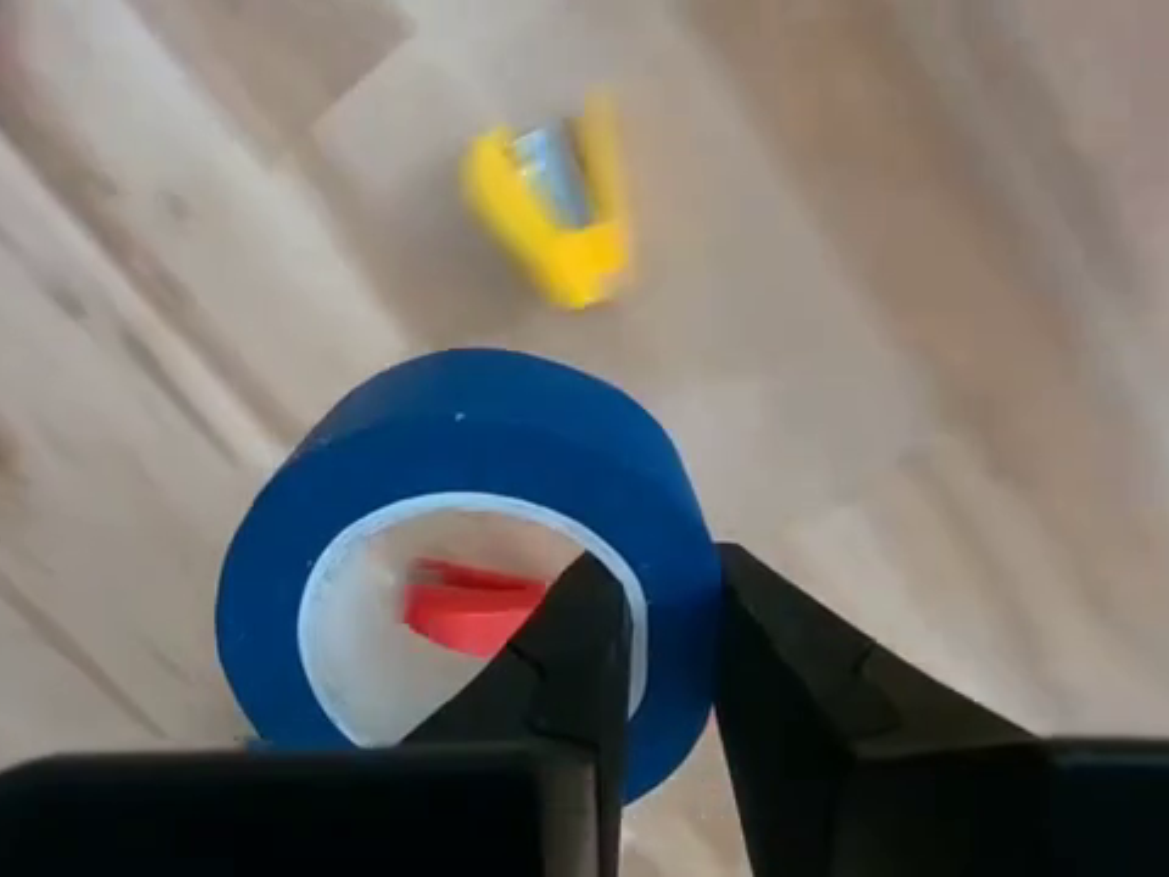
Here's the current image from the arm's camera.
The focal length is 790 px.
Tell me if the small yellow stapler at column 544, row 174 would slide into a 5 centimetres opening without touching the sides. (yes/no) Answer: yes
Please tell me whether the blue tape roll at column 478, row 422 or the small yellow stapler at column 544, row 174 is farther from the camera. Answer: the small yellow stapler
